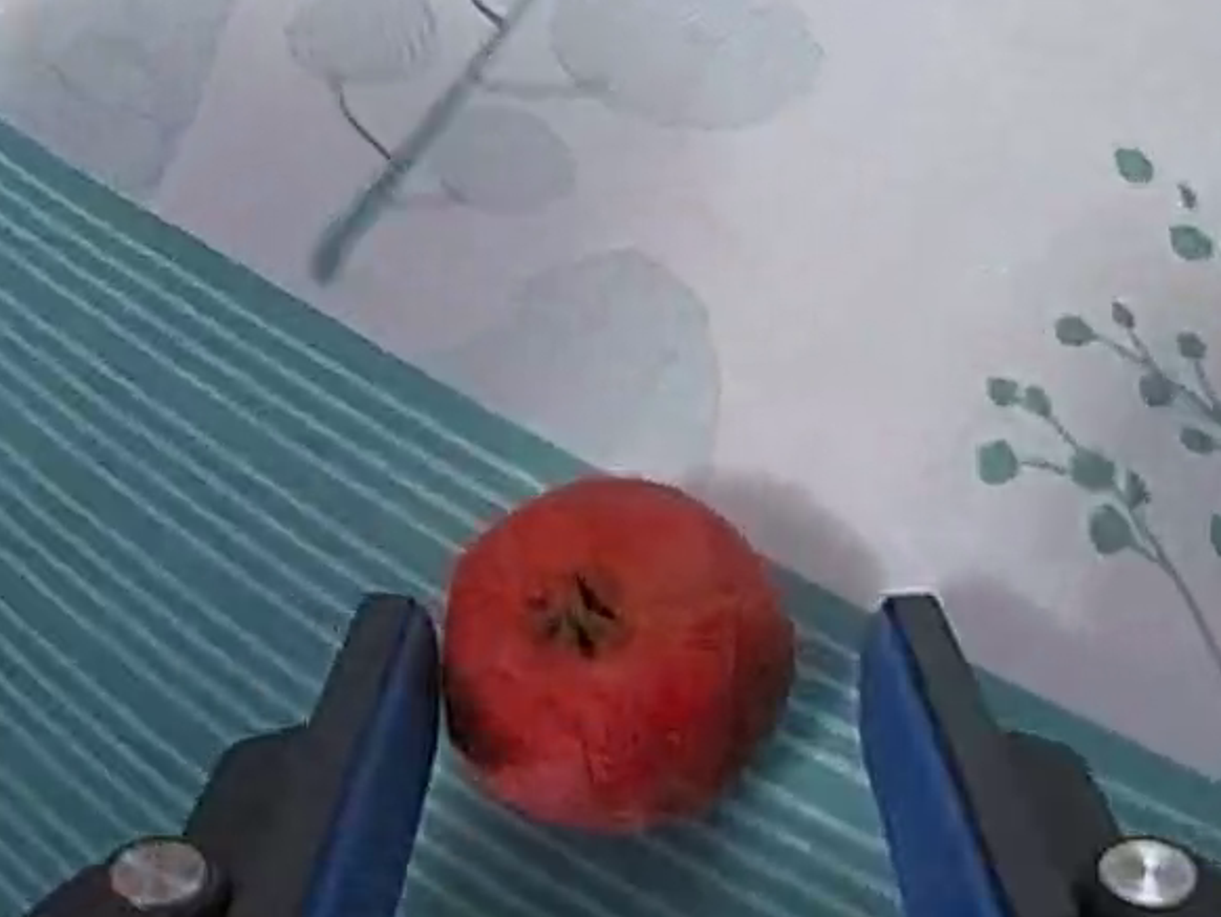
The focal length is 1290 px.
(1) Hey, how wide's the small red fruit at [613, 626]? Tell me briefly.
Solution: Best guess: 0.032 m.
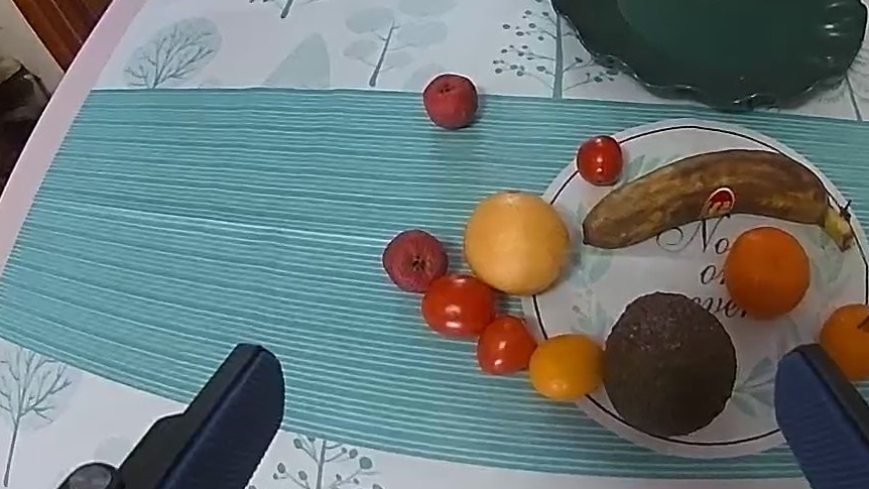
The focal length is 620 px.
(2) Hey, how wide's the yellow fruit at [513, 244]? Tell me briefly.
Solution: Best guess: 0.052 m.
